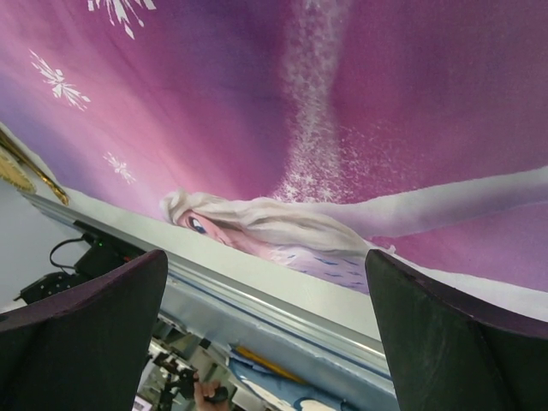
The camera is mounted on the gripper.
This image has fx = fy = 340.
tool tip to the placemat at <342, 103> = 7.1 centimetres.
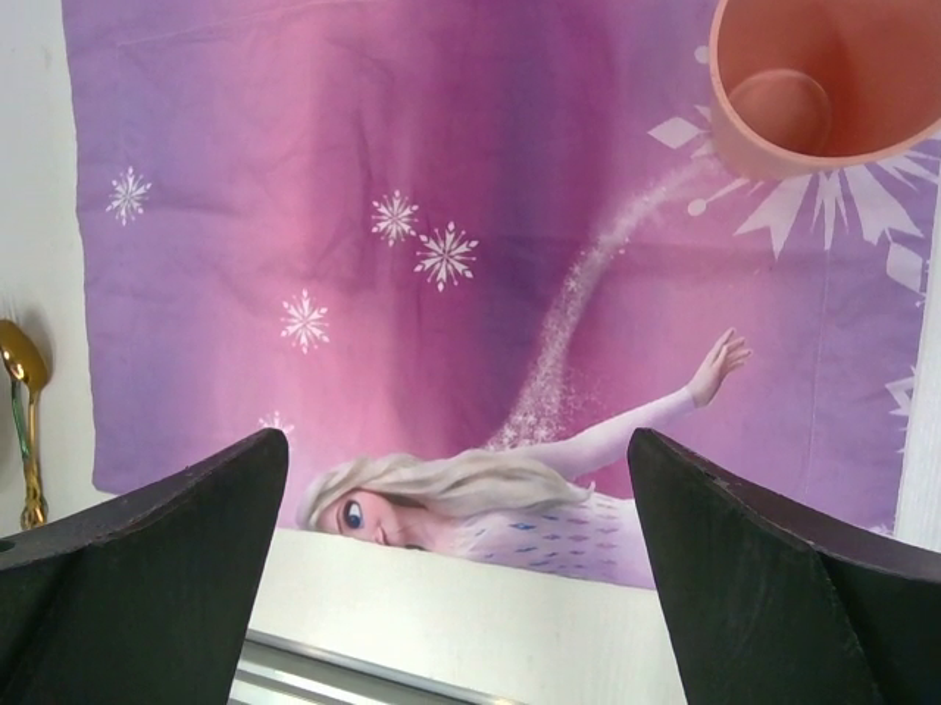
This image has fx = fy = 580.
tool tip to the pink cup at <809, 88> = 28.7 centimetres.
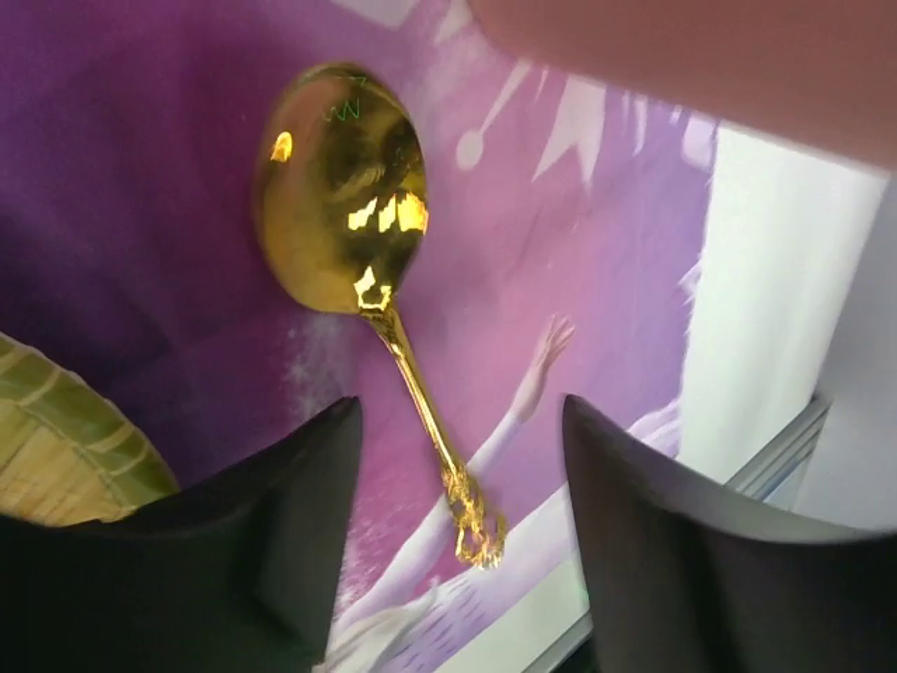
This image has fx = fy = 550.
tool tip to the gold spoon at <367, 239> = 5.3 centimetres.
